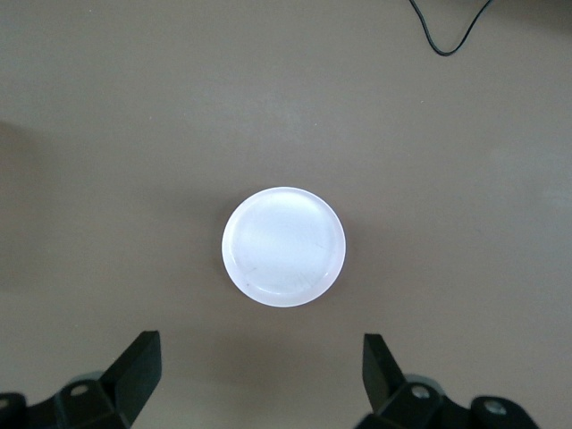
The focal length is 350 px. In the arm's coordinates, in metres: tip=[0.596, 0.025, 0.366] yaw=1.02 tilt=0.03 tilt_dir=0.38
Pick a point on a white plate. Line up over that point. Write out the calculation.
White plate: at (282, 237)
Going straight down, the gripper lands at: (273, 223)
Error right in the image ≈ 0.013 m
Error up in the image ≈ -0.021 m
Image right, in the arm's axes = (cos(yaw), sin(yaw)) = (cos(1.02), sin(1.02)) = (0.523, 0.852)
Image up, in the arm's axes = (-sin(yaw), cos(yaw)) = (-0.852, 0.523)
Move = error right × image right + error up × image up = 0.013 × (0.523, 0.852) + (-0.021) × (-0.852, 0.523) = (0.025, 0.000) m
New position = tip + move = (0.596, 0.025) + (0.025, 0.000) = (0.621, 0.025) m
Length of the move = √(0.025² + 0.000²) = 0.025 m
Already lined up (within 0.02 m)? 0.025 ≥ 0.02, so no
